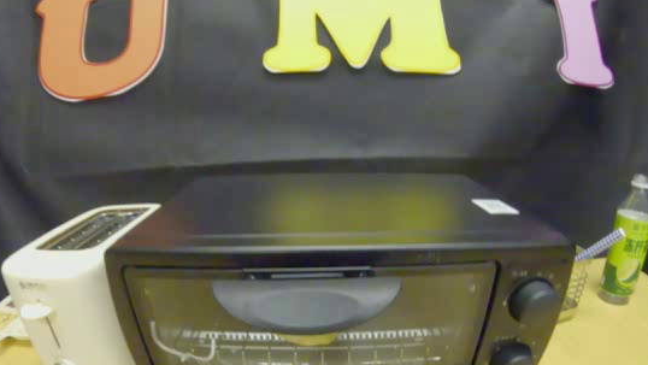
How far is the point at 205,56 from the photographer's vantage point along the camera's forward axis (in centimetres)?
63.0

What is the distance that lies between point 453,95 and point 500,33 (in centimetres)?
19.5

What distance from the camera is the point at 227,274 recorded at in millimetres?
227

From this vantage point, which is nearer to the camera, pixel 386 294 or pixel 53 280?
pixel 386 294

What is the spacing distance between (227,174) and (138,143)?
0.170 meters

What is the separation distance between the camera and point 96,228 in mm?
373

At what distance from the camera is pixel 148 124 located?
628 millimetres

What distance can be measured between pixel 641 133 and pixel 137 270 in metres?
0.992

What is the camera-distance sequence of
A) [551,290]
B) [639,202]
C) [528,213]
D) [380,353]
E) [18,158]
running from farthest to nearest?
1. [18,158]
2. [639,202]
3. [528,213]
4. [380,353]
5. [551,290]

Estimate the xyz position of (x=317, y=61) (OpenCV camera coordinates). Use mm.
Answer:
(-11, -238, 647)

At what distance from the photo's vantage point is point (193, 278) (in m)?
0.227

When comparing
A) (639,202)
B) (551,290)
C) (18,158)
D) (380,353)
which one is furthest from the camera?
(18,158)

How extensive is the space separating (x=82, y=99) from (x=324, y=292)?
2.115 feet

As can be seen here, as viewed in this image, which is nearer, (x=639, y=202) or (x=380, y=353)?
(x=380, y=353)

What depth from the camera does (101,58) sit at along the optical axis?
612mm

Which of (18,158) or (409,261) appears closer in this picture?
(409,261)

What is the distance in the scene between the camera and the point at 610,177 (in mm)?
701

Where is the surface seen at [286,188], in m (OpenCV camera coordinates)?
(-0.037, 0.006, 0.382)

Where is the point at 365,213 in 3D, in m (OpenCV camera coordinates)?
(0.031, 0.026, 0.292)

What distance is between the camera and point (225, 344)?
0.784ft

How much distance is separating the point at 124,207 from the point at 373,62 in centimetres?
47.4

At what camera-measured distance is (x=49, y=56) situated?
23.59 inches

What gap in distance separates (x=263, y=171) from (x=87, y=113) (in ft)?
1.164
